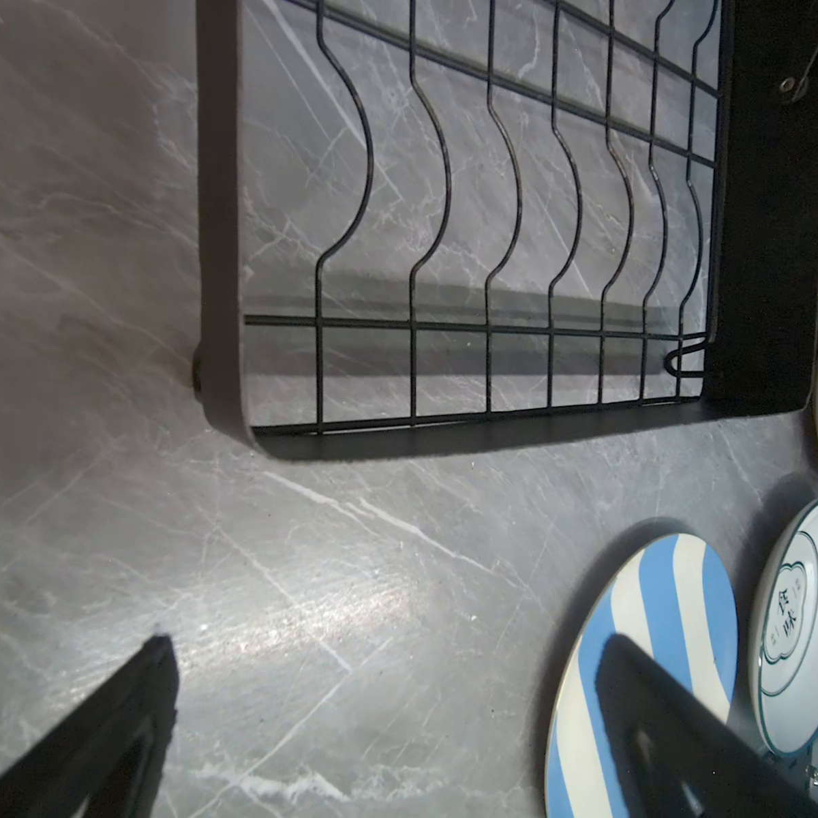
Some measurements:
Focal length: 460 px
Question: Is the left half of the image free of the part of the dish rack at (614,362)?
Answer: yes

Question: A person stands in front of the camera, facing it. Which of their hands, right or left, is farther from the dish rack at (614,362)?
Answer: right

